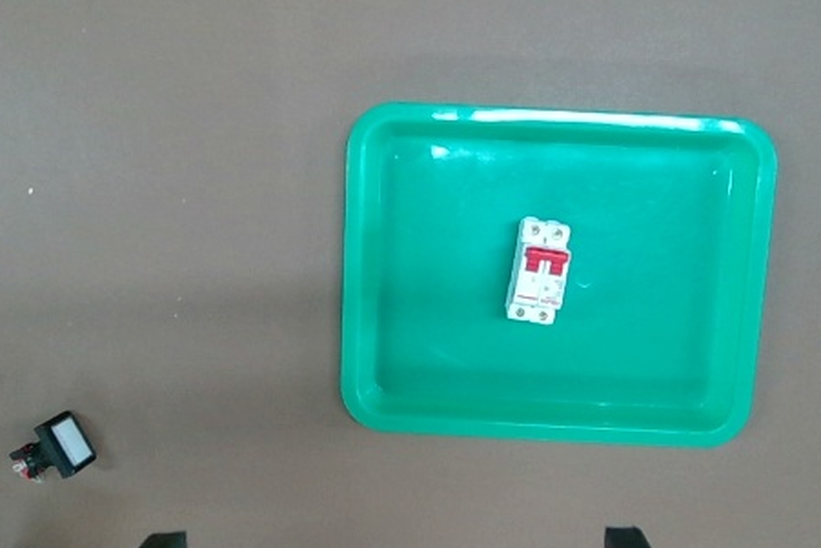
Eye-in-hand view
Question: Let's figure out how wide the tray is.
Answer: Best guess: 0.338 m.

